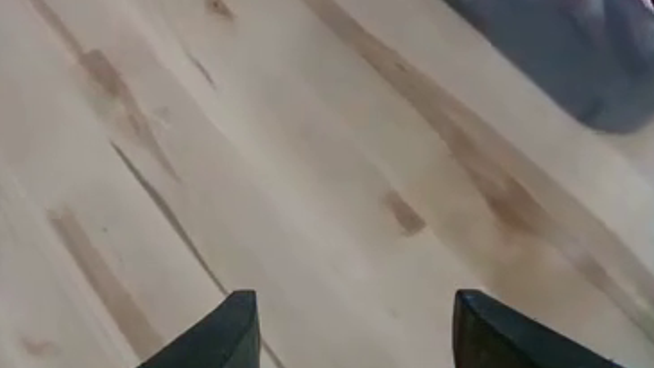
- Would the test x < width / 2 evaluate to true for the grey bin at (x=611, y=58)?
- No
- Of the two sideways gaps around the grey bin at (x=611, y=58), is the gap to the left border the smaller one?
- No
